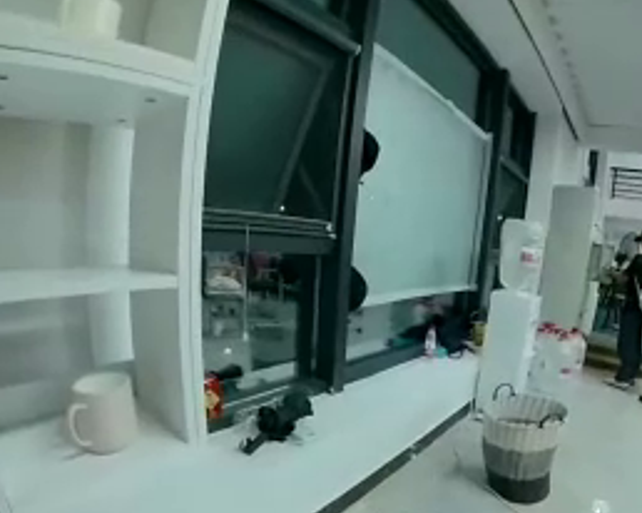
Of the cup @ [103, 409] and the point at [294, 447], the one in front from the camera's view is the cup @ [103, 409].
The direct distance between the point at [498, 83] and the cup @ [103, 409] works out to 10.8 feet.
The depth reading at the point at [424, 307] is 8.2 feet.
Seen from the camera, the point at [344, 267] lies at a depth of 5.3 feet.
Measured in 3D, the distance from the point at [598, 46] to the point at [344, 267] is 9.4 feet.
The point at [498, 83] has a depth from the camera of 9.2 feet.
